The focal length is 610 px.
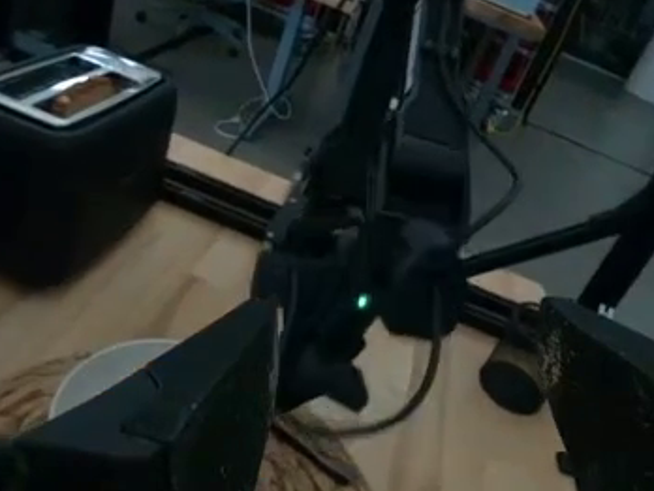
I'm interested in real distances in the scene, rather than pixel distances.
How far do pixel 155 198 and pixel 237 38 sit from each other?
10.871 ft

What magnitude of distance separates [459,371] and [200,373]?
0.696 m

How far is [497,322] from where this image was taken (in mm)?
820

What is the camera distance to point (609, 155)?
189.30 inches

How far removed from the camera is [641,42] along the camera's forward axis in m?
5.455

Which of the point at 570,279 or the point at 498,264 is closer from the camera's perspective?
the point at 498,264

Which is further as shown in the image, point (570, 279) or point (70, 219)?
point (570, 279)

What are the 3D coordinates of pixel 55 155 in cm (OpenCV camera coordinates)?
(-23.5, -7.9, 53.9)

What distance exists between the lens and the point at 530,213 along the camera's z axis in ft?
11.188

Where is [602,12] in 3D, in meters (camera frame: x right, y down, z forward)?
(2.578, -2.179, 5.450)

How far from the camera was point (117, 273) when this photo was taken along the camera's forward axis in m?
0.684

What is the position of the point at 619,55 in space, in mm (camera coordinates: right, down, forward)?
(2792, -1810, 5569)

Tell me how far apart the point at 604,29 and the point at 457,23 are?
19.264 feet

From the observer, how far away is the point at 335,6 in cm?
269.6

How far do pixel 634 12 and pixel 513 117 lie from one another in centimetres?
191.2

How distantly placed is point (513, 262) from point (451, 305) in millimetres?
339

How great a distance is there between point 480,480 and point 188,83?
309.3 cm

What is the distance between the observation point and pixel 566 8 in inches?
156.21

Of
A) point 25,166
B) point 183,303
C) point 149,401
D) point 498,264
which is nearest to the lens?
point 149,401

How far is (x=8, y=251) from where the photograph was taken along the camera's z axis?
59.1 cm

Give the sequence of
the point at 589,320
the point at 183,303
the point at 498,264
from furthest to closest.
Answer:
the point at 498,264 → the point at 183,303 → the point at 589,320

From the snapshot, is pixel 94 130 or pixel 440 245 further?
pixel 94 130

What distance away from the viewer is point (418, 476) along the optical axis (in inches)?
23.02
